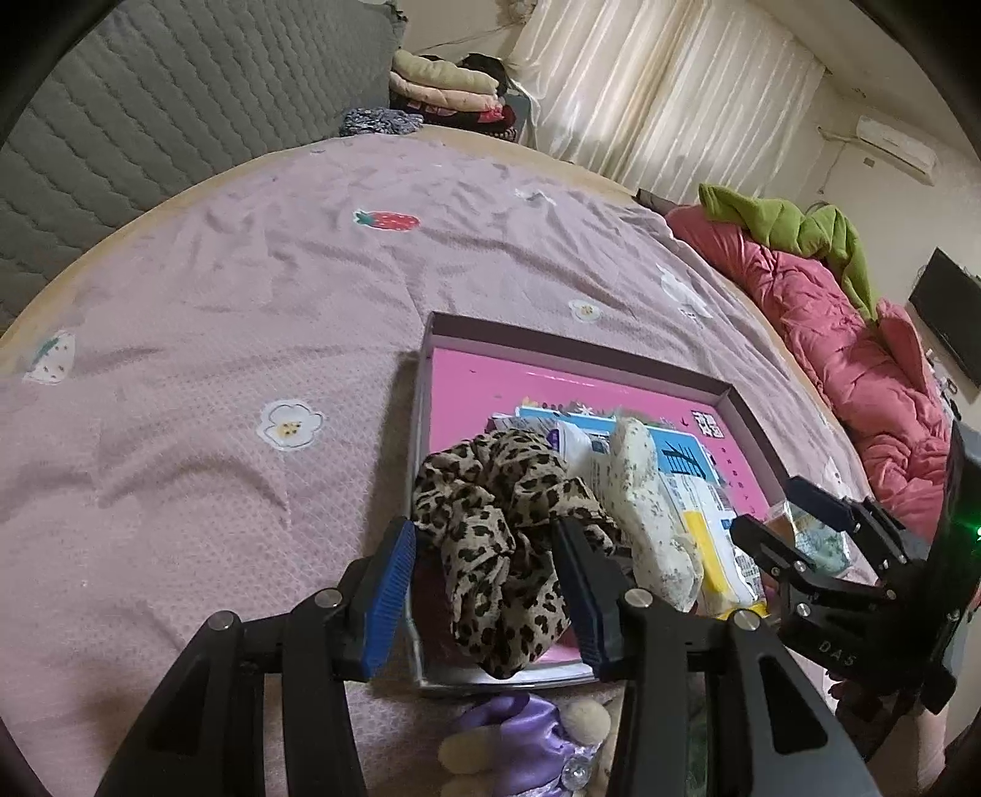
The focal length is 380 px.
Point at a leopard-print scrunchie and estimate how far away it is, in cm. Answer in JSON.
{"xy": [488, 496], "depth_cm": 13.8}
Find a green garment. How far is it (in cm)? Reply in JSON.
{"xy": [758, 214], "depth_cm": 67.2}
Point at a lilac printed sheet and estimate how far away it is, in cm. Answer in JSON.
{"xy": [209, 452], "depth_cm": 15.1}
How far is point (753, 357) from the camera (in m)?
0.46
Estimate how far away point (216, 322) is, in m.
0.20
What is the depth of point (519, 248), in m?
0.38
